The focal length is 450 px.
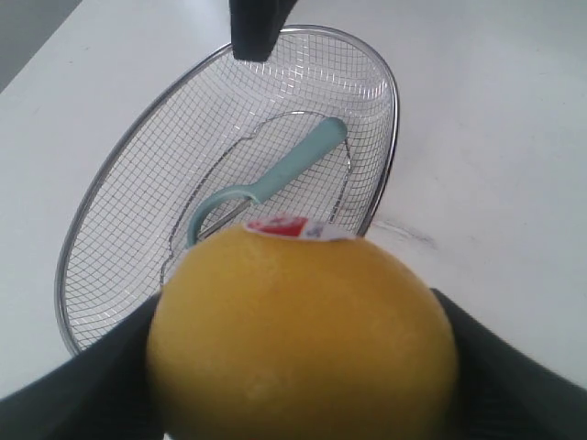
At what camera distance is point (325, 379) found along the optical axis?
0.07 meters

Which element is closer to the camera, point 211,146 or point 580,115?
point 580,115

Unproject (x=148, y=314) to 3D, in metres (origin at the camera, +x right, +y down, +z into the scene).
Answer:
(-0.031, 0.025, 0.098)

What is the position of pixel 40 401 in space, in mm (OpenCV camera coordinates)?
(-38, 30, 68)

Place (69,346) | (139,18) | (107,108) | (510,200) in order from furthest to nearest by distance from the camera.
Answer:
(139,18) > (107,108) > (510,200) > (69,346)

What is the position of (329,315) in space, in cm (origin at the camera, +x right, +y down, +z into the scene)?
(0.6, 2.0, 7.8)

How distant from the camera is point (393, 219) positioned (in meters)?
0.36

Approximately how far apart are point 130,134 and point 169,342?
0.32 m

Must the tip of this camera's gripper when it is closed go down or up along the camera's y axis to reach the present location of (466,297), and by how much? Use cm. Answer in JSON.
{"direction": "down", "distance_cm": 3.5}

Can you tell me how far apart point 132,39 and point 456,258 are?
18.02 inches

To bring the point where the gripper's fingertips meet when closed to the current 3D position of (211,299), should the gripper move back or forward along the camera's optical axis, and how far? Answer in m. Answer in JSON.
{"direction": "back", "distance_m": 0.036}

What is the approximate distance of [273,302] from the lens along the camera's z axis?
80 millimetres

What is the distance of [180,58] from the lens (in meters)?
0.51

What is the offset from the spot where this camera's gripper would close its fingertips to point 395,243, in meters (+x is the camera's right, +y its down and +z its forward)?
(0.078, 0.002, 0.226)

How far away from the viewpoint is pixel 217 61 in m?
0.41

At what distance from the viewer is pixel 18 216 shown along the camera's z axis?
0.46m

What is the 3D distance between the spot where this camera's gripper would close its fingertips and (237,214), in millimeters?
274

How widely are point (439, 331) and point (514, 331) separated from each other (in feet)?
0.80

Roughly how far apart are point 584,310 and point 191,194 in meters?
0.31

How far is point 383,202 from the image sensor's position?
366mm

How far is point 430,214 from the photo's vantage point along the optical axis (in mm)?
350

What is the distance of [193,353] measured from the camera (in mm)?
78

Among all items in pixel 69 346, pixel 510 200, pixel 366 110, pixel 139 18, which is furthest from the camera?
pixel 139 18

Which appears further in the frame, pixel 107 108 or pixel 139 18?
pixel 139 18

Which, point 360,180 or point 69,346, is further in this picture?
point 360,180

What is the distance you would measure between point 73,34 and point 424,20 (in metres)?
0.45

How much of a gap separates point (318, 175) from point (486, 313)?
0.17 m
